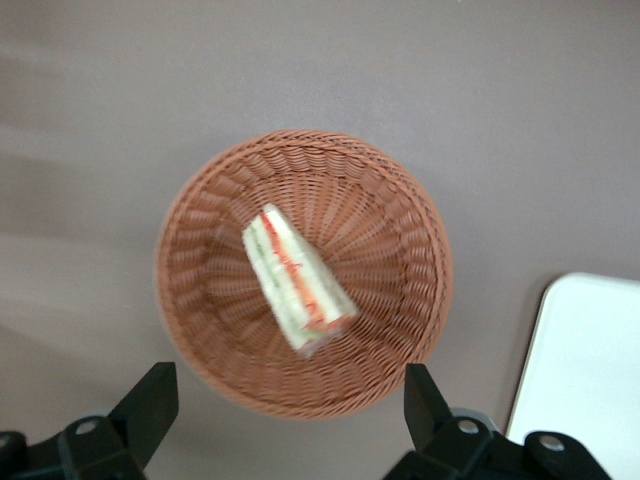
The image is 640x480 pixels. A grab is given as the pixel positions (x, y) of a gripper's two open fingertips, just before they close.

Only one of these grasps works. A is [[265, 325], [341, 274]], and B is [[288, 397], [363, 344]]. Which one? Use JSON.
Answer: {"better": "A", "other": "misses"}

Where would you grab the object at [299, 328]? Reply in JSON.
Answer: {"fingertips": [[265, 320], [337, 273]]}

